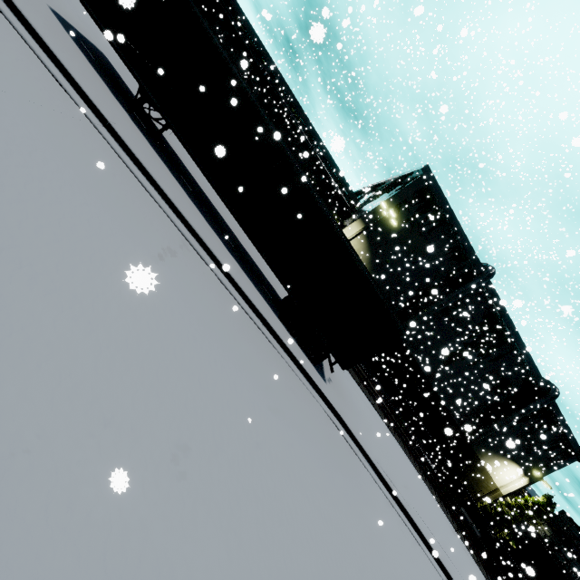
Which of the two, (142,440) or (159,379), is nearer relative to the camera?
(142,440)

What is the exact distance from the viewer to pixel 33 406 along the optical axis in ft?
8.50

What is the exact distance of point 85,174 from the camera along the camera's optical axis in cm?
561

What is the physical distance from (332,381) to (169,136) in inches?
573

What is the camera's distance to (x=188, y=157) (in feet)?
51.0

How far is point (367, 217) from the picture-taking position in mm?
29031

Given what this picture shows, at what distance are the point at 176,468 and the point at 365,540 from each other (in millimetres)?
5986

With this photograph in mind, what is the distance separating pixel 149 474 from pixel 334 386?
33.3 ft

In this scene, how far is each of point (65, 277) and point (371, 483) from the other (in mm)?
10694

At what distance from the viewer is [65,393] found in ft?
9.52

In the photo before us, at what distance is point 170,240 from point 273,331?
427 centimetres

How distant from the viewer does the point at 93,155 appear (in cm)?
636

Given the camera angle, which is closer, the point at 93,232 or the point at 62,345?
the point at 62,345

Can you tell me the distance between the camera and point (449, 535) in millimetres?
15531

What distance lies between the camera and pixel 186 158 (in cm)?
1527

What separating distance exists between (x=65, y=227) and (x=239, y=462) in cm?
443

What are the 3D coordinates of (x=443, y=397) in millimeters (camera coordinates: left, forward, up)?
(-18440, 34812, -12892)

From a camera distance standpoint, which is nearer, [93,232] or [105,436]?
[105,436]

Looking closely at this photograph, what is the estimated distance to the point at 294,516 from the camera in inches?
198

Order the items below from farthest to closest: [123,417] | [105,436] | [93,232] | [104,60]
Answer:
[104,60], [93,232], [123,417], [105,436]

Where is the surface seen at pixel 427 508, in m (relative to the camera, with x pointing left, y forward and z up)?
(-6.78, 14.33, -10.81)

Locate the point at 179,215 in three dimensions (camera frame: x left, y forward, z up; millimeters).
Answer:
(3177, 8367, 2157)

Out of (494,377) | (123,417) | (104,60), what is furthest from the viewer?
(494,377)
